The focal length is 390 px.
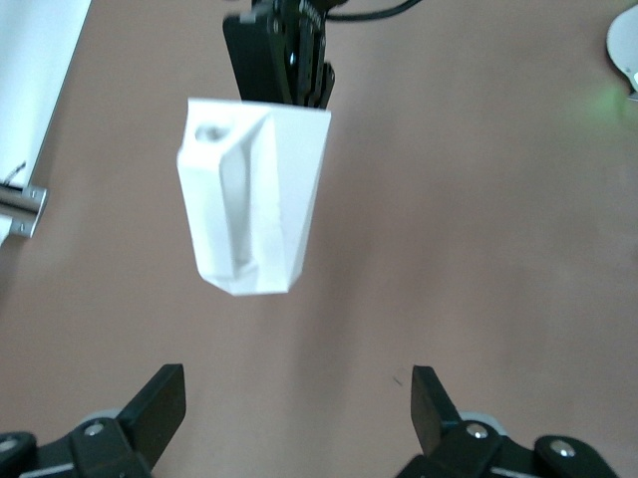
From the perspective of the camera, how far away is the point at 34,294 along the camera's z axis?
628mm

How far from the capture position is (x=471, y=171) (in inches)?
25.88

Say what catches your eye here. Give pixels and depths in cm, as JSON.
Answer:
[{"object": "cup", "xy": [254, 194], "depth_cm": 22.5}]

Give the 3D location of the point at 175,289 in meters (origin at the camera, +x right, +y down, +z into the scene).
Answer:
(-0.239, 0.075, 0.631)

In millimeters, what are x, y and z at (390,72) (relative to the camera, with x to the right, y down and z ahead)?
(121, -304, 682)

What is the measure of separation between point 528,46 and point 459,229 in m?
0.365

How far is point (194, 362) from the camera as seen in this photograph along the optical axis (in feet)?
2.019

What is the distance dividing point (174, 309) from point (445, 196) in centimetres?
48.5

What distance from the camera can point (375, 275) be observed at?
634 mm

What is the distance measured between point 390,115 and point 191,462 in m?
0.654

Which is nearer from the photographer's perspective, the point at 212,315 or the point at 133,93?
the point at 212,315

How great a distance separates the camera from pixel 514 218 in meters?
0.647

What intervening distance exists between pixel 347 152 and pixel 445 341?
0.351 m

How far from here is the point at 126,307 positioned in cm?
62.6

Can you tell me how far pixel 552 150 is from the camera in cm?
66.3

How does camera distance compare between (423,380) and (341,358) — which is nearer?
(423,380)

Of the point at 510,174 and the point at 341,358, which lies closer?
the point at 341,358

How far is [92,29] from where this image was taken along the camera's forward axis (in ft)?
2.266
